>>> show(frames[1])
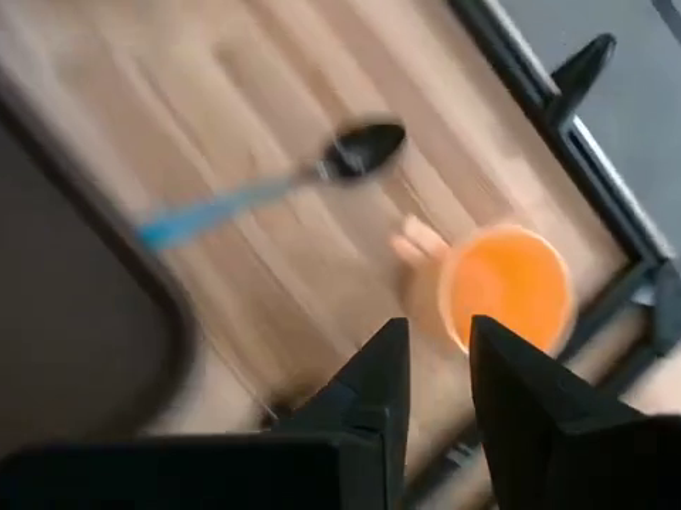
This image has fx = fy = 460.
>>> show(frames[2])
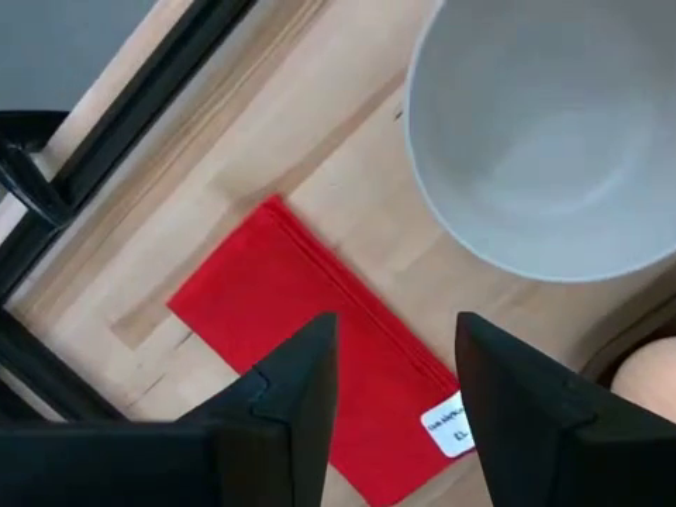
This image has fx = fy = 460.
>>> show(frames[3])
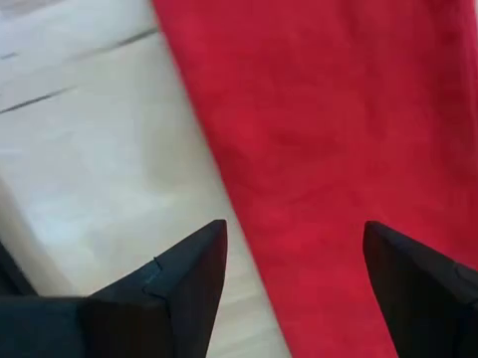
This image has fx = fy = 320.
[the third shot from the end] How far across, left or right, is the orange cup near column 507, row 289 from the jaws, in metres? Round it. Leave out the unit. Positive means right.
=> 0.06
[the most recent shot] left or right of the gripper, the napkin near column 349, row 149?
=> right
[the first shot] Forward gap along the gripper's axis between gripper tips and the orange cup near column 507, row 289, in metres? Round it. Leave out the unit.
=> 0.18
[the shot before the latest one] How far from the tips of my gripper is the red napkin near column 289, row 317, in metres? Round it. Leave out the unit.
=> 0.22
